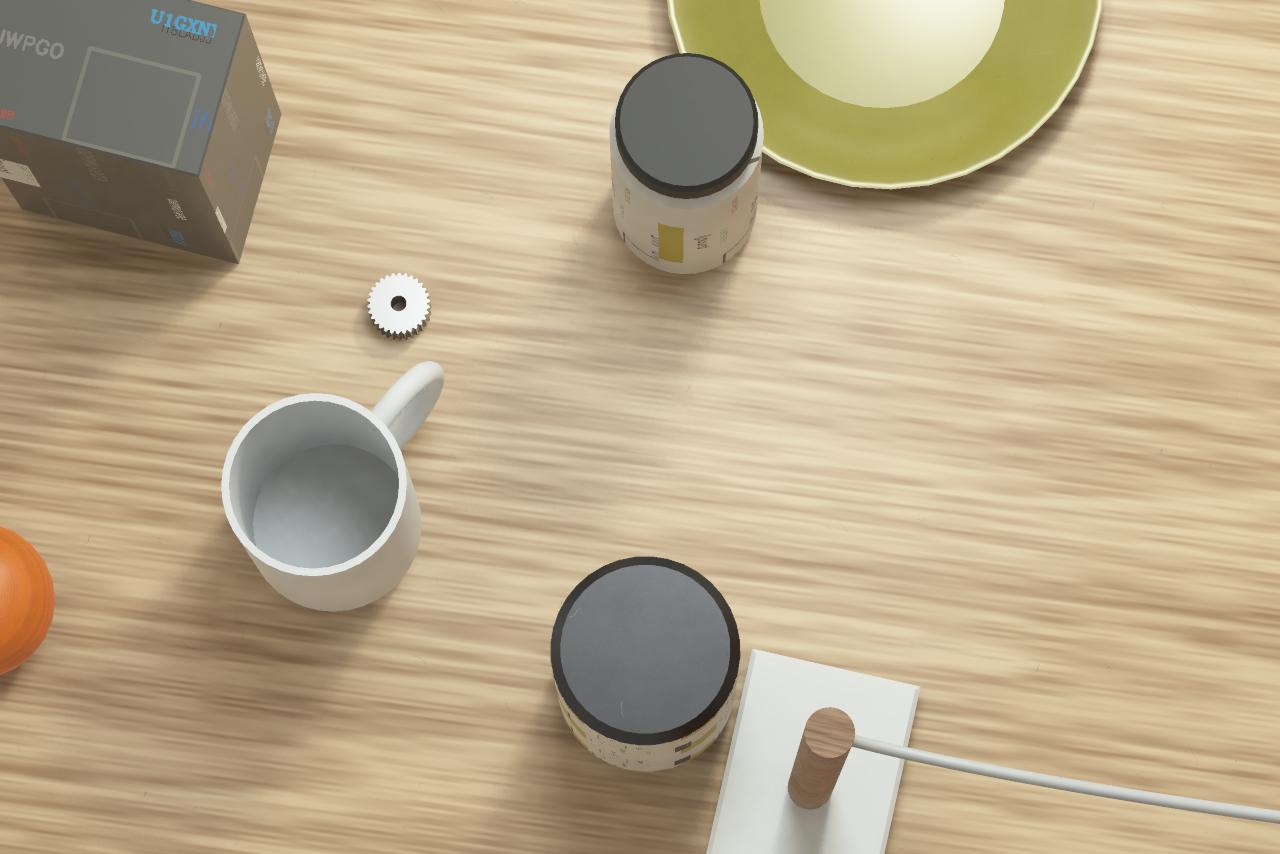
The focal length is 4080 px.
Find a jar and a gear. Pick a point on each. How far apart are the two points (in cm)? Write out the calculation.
Jar: at (685, 163), depth ≈ 158.4 cm
Gear: at (394, 295), depth ≈ 170.6 cm
Offset across the image ≈ 12.9 cm
Depth offset = 170.6 - 158.4 = 12.2 cm
Total distance = √(offset across the image² + depth offset²) = √(12.9² + 12.2²) = 17.8 cm
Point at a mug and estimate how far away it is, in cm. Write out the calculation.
Position in the image: (330, 492)
Edges: (225, 462), (415, 492)
Apparent size = √((415 - 225)² + (492 - 462)²) = 192 px
True size ≈ 7.6 cm
Depth = focal length · true size / apparent size = 4080 · 7.6 / 192 = 161.5 cm
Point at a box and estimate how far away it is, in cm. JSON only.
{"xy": [136, 118], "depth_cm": 157.7}
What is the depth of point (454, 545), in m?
1.70
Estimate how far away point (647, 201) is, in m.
1.61
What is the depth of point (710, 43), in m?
1.72
